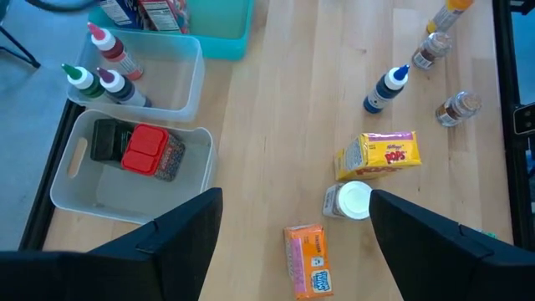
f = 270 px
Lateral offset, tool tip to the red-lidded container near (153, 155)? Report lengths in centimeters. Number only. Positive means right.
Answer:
-16.5
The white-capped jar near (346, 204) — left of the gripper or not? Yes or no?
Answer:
No.
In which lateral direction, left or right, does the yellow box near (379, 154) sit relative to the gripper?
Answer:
right
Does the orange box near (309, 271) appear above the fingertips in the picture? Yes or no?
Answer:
No.
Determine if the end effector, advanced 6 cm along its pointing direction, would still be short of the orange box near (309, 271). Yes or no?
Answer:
Yes.
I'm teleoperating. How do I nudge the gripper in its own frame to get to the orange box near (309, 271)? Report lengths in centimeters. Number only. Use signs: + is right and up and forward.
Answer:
3.1, -15.7, 12.7
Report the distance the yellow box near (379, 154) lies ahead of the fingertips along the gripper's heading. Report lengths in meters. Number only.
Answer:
0.197
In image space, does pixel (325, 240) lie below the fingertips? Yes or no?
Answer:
Yes.
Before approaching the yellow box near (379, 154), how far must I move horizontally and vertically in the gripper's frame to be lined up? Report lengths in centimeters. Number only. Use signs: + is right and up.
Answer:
11.6, -5.2
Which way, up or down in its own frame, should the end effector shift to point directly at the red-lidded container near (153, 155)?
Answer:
down
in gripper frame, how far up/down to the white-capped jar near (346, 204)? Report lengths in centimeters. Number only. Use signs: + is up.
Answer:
-10.9
